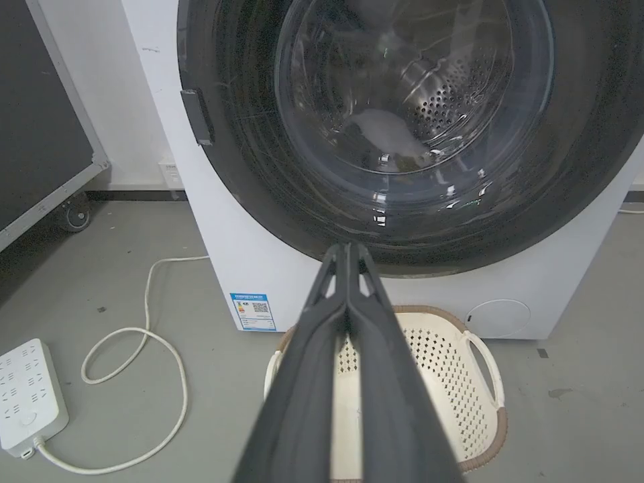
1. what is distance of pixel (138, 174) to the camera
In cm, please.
It's about 116.5 cm away.
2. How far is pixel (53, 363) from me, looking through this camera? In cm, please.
70.5 cm from the camera.
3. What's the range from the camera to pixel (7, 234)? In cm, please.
Somewhere near 82.7 cm.
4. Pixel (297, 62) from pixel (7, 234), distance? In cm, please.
I get 88.2 cm.
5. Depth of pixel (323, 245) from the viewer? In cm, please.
45.5 cm.
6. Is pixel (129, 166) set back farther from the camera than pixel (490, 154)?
Yes
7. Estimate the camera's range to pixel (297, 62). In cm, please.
It's roughly 37.7 cm from the lens.
